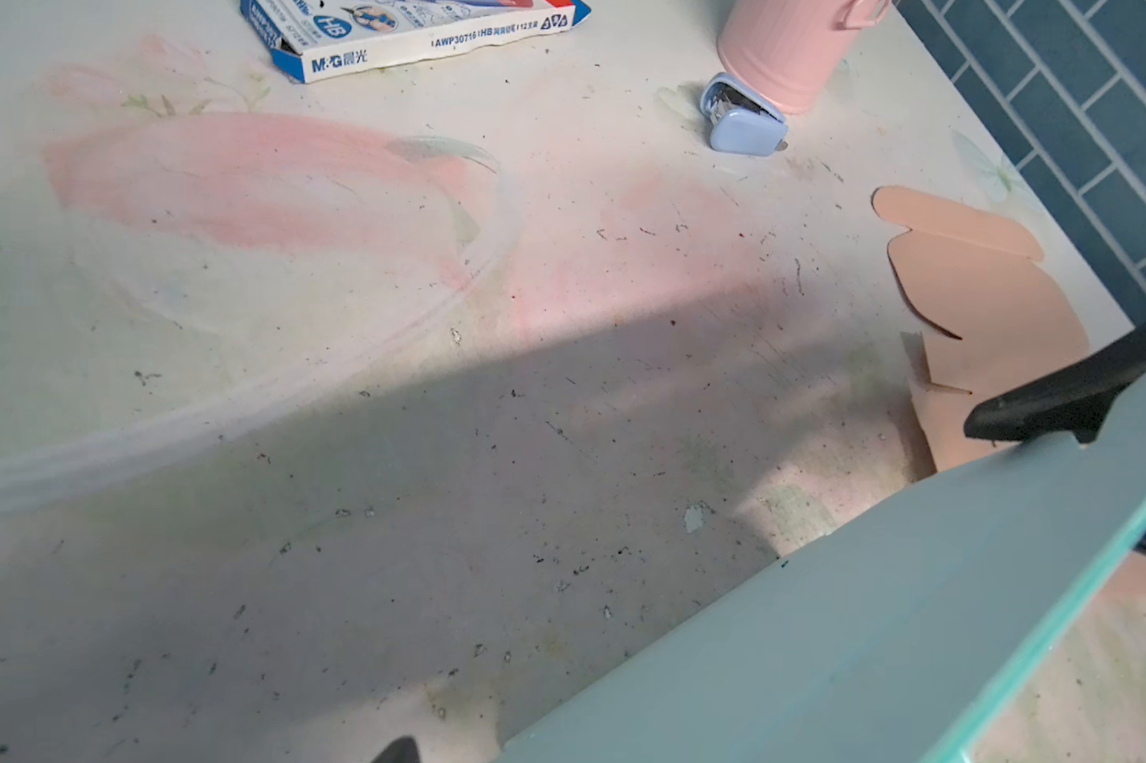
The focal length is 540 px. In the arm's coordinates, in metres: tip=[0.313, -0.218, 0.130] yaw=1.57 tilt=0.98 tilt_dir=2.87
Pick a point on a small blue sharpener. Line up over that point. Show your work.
Small blue sharpener: at (747, 123)
Spot straight below the gripper: (501, 751)
Gap right in the picture ~ 0.124 m
Gap up in the picture ~ 0.349 m
Picture right, in the arm's axes = (cos(yaw), sin(yaw)) = (cos(1.57), sin(1.57)) = (0.001, 1.000)
Picture up, in the arm's axes = (-sin(yaw), cos(yaw)) = (-1.000, 0.001)
Move = gap right * picture right + gap up * picture up = 0.124 * (0.001, 1.000) + 0.349 * (-1.000, 0.001) = (-0.349, 0.124) m
Goal = tip + move = (0.313, -0.218) + (-0.349, 0.124) = (-0.036, -0.094) m
Length of the move = sqrt((-0.349)**2 + 0.124**2) = 0.370 m
Already lined up (within 0.02 m)? 0.370 >= 0.02, so no
